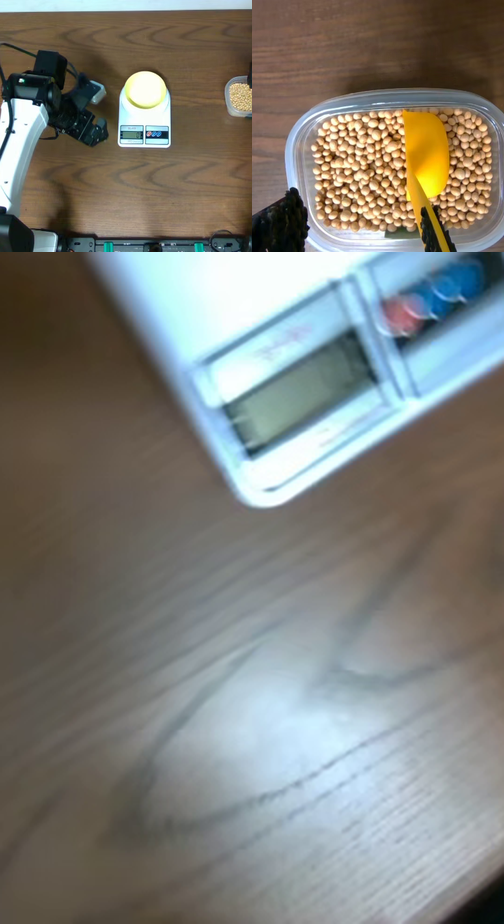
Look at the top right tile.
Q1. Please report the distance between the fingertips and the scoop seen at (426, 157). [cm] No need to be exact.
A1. Something like 5 centimeters.

